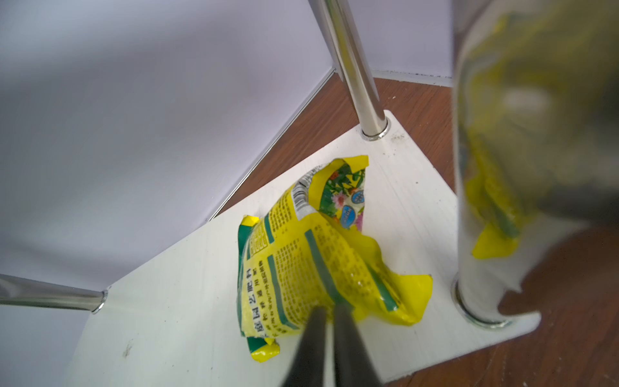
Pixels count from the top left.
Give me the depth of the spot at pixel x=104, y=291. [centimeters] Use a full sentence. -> In camera coordinates, the spot at pixel x=104, y=291 has a depth of 33.4 centimeters.
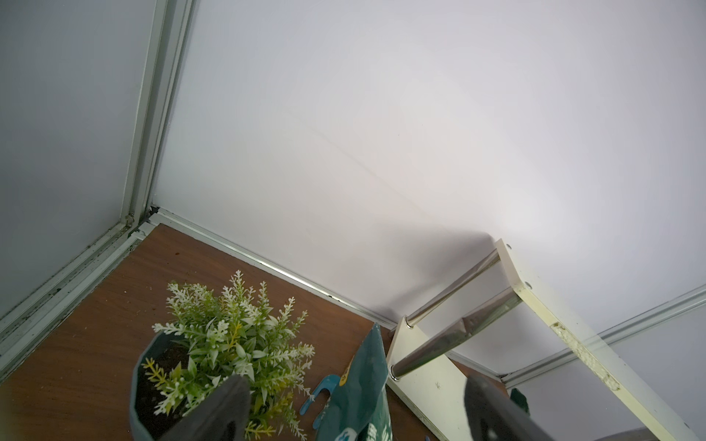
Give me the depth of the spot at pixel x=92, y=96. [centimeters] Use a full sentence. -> In camera coordinates, the spot at pixel x=92, y=96 has a depth of 26.7 centimeters.
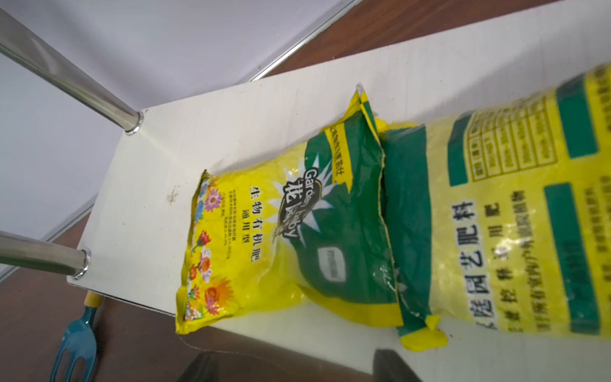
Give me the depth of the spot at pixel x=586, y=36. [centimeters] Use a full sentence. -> In camera coordinates, the spot at pixel x=586, y=36 has a depth of 15.2 centimeters.
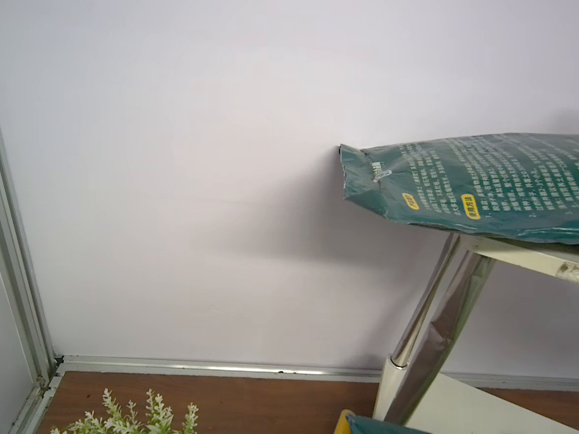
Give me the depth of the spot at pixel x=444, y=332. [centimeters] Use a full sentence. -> In camera coordinates, the spot at pixel x=444, y=332 has a depth of 34.5 centimeters.
